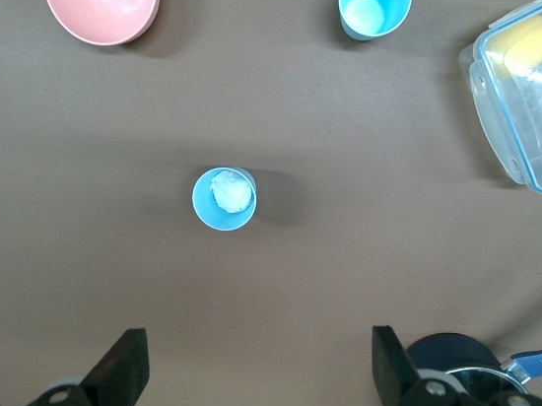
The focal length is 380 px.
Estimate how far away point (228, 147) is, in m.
0.520
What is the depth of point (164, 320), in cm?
57.8
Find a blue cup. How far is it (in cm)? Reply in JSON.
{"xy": [210, 213], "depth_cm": 48.8}
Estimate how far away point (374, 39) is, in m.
0.484
